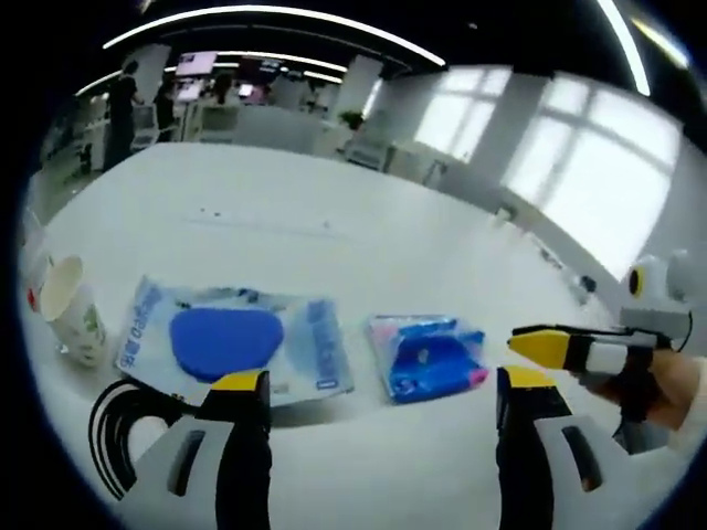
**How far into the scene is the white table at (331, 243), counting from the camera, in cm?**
37

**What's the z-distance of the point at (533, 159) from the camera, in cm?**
193

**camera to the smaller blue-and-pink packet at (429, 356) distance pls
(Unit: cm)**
24

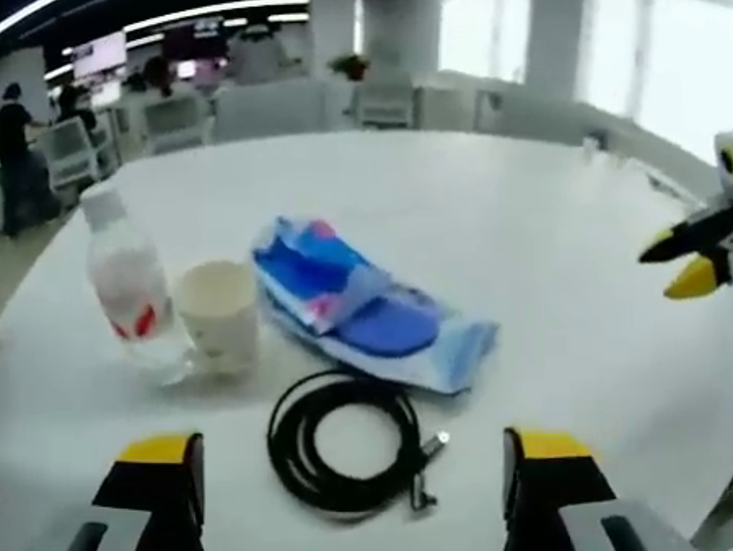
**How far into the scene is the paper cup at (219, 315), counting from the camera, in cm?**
23

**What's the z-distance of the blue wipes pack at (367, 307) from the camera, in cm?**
34

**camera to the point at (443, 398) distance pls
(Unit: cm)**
27

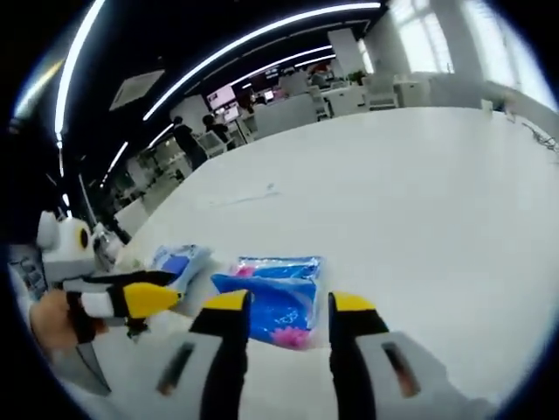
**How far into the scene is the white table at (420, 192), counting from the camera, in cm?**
24

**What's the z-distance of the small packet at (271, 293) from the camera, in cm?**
19

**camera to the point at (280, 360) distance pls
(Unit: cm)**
14

